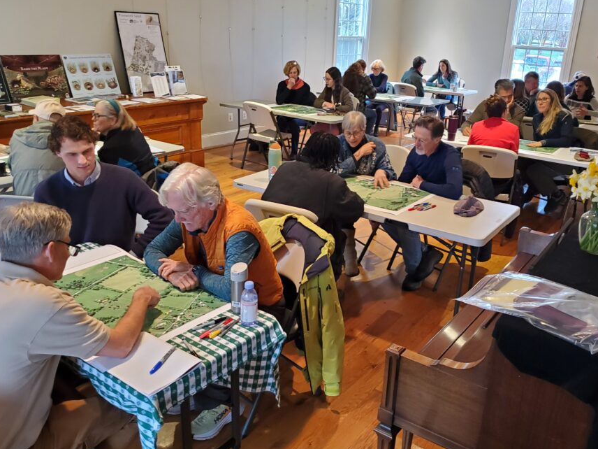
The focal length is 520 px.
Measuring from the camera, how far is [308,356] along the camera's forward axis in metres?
2.20

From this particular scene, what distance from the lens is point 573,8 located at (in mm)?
8922

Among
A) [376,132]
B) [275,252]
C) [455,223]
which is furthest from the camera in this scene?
[376,132]

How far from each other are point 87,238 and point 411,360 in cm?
159

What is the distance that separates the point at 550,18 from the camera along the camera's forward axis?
30.3ft

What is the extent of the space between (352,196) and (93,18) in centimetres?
421

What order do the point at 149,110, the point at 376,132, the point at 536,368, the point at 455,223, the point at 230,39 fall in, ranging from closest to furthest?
1. the point at 536,368
2. the point at 455,223
3. the point at 149,110
4. the point at 230,39
5. the point at 376,132

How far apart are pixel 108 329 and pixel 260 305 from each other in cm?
71

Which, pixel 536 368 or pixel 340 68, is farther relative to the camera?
pixel 340 68

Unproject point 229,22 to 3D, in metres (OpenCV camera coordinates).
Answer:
(-0.91, -2.65, 6.85)

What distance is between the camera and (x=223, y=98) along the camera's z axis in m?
7.07

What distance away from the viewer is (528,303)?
3.84 feet

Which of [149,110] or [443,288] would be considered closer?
[443,288]

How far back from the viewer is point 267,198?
8.79 ft

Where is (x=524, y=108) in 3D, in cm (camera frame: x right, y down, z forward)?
(256, -131, 578)

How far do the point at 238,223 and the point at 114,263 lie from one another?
0.57 m

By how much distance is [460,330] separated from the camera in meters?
1.68

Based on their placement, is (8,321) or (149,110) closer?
(8,321)

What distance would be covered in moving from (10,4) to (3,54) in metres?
0.46

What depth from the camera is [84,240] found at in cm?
235

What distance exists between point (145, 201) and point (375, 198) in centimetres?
129

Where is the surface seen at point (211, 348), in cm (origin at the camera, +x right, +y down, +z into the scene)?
(-26, 37, 153)

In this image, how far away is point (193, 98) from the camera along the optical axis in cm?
570
